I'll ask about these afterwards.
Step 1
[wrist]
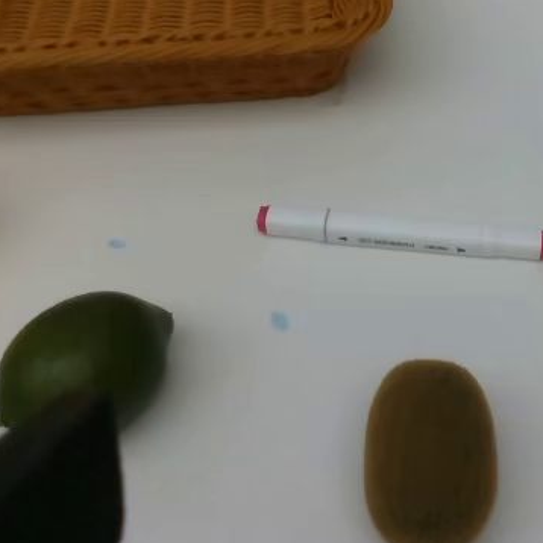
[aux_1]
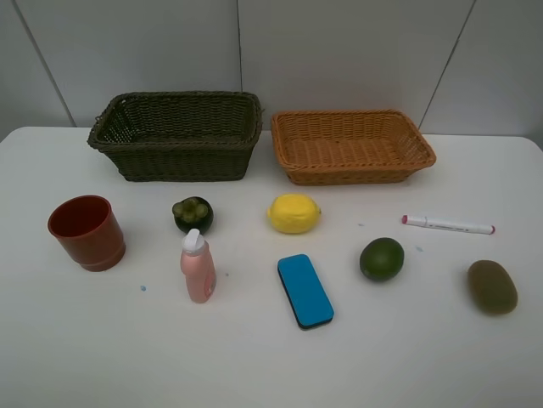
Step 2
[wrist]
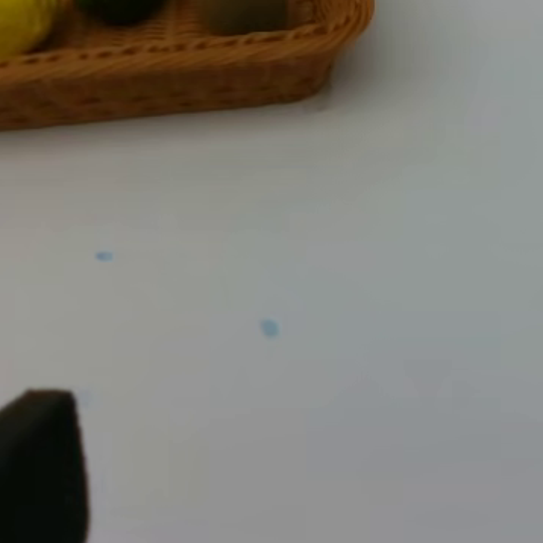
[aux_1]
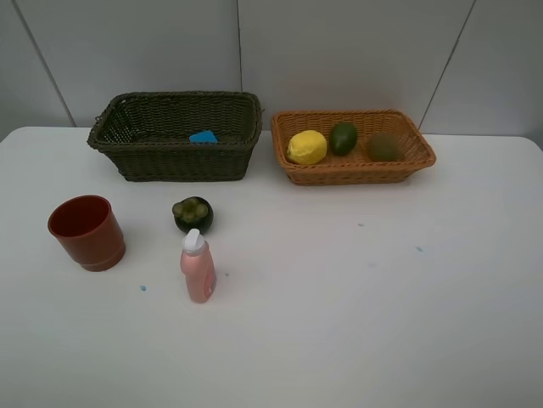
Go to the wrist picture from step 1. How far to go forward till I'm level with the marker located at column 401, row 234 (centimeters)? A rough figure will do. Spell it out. thirty-three centimetres
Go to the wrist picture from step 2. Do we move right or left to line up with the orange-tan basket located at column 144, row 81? left
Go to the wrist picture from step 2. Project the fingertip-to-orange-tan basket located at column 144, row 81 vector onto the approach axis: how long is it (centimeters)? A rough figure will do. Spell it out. forty centimetres
